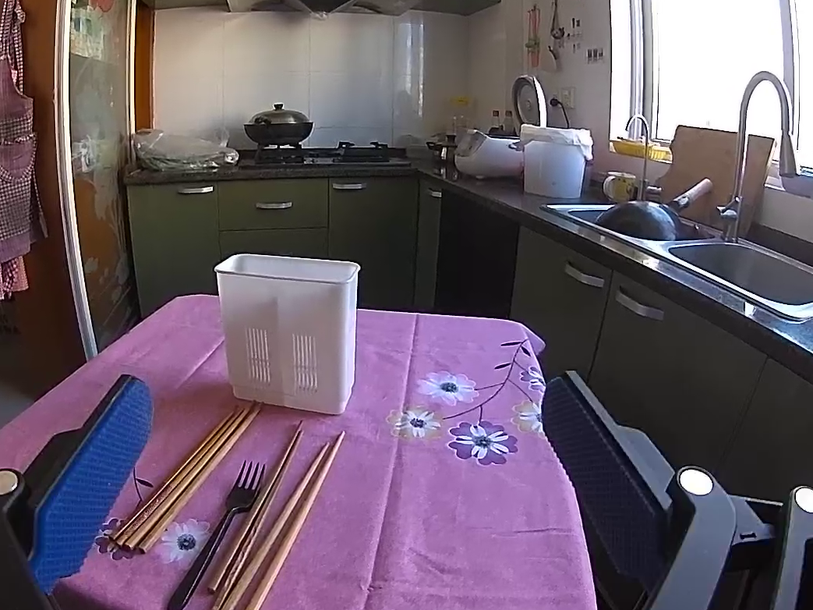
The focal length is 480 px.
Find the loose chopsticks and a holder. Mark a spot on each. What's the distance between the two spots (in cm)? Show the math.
Loose chopsticks: pixel (280, 523), depth ≈ 34.5 cm
Holder: pixel (289, 331), depth ≈ 47.9 cm
Gap across the image ≈ 14.0 cm
Depth gap = 47.9 − 34.5 = 13.4 cm
Distance = √(gap across the image² + depth gap²) = √(14.0² + 13.4²) = 19.4 cm
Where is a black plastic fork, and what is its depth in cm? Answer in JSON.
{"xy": [221, 530], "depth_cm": 33.1}
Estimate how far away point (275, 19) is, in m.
2.296
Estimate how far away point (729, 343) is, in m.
0.529
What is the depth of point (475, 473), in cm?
40.3
